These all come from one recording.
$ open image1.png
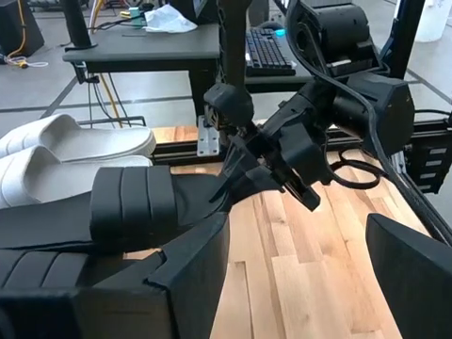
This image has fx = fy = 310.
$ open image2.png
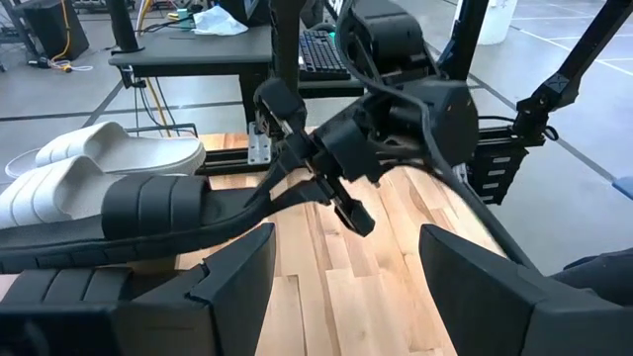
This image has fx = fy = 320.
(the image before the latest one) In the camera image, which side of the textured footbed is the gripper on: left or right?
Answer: right
